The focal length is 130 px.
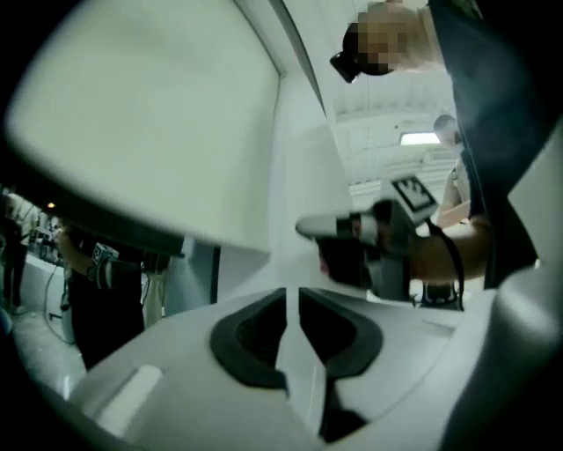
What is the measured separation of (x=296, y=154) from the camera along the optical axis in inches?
13.82

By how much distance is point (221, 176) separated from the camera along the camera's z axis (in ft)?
0.569

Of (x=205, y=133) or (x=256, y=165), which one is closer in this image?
(x=205, y=133)

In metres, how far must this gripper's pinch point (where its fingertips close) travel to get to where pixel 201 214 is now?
0.127

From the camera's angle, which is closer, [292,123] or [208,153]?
[208,153]

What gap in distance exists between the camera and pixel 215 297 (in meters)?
0.302

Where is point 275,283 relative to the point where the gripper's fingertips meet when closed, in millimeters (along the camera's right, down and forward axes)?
(-28, 63, 146)

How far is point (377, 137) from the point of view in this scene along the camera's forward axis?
1410 millimetres

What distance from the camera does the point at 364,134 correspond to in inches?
55.41

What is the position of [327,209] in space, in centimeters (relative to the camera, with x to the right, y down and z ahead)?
(8.7, -3.5, 26.7)

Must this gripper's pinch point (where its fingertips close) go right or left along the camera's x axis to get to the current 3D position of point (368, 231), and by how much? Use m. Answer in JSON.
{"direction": "right", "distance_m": 0.086}

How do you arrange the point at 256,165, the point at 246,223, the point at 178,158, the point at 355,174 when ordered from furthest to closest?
the point at 355,174 > the point at 256,165 > the point at 246,223 > the point at 178,158

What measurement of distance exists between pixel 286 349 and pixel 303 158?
0.445m

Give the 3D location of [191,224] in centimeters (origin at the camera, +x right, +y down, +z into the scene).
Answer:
(-10.0, -0.2, 12.3)

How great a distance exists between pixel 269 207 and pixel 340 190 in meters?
0.170

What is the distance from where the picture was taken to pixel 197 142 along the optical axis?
0.132 metres

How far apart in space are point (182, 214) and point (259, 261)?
20.0cm

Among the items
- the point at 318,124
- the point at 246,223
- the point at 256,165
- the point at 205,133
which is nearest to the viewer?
the point at 205,133

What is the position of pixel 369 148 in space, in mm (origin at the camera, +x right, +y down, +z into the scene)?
(1232, -1146, 1609)

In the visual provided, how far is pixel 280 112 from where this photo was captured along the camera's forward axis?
0.474 meters

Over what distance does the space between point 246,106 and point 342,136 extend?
175.8cm

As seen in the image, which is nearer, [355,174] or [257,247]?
[257,247]

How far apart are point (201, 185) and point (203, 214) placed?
1.40 inches

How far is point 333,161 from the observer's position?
29.8cm

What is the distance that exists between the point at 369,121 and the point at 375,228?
5.776 ft

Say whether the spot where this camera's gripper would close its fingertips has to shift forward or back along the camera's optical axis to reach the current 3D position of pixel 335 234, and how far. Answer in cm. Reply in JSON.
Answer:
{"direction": "forward", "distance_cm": 3.9}

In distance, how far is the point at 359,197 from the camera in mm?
2373
